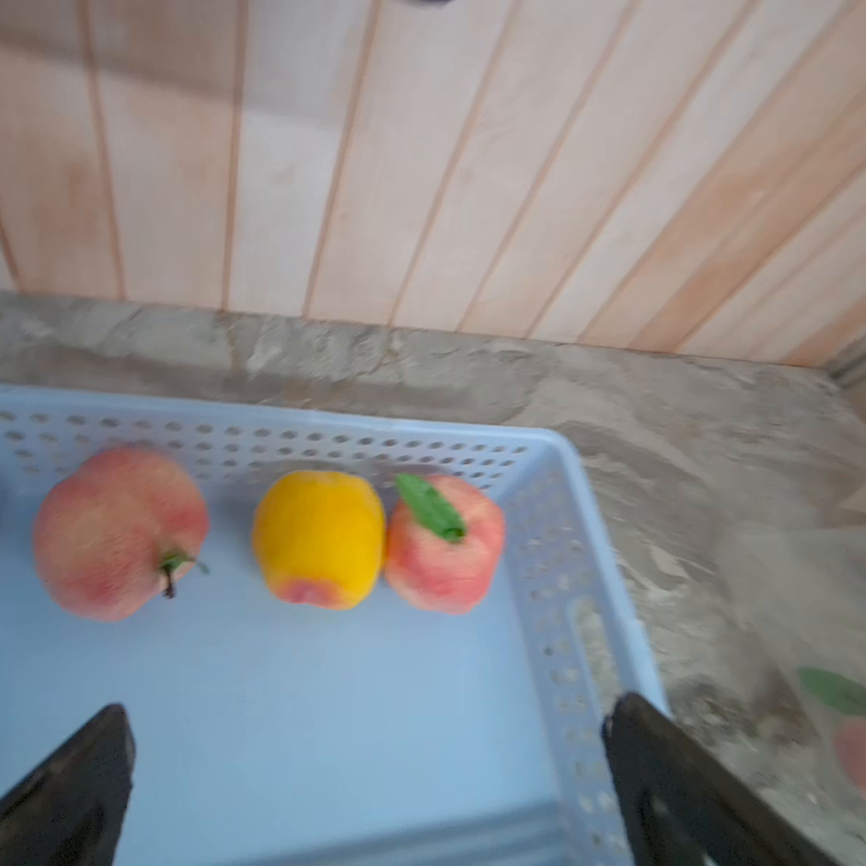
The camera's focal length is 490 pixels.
To get to the basket at pixel x=382, y=732, does the peach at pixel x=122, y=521 need to travel up or down in the frame?
Answer:
down
What direction should the gripper shift laterally to get farther from the peach?
Answer:
right
hey, in this photo is the basket at pixel x=382, y=732 on the left or right side of the peach?
Answer:
right
